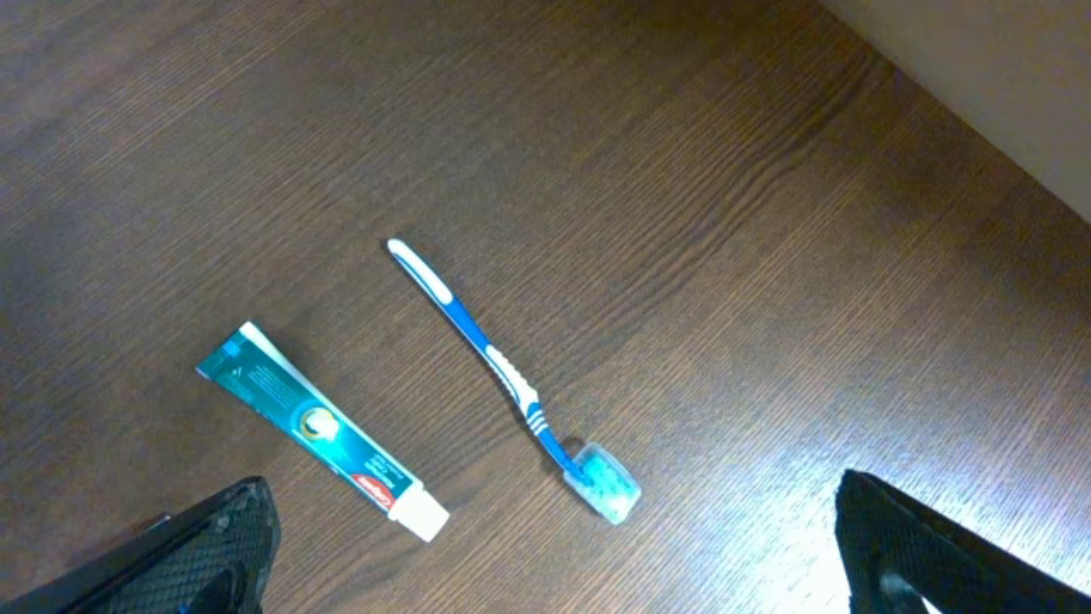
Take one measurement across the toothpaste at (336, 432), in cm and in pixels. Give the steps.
Real span ≈ 14.6 cm
Edge pixels: (221, 345), (448, 517)
Span in the image = sqrt((448 - 221)^2 + (517 - 345)^2) = 285 px
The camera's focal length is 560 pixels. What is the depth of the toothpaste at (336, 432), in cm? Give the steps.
Distance = focal length * real span / span in the image = 560 * 14.6 / 285 = 28.7 cm
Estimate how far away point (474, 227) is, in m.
0.316
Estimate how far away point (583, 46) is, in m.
0.352
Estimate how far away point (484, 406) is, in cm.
29.1
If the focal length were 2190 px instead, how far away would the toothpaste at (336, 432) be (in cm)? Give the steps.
Distance = focal length * real span / span in the image = 2190 * 14.6 / 285 = 112.2 cm
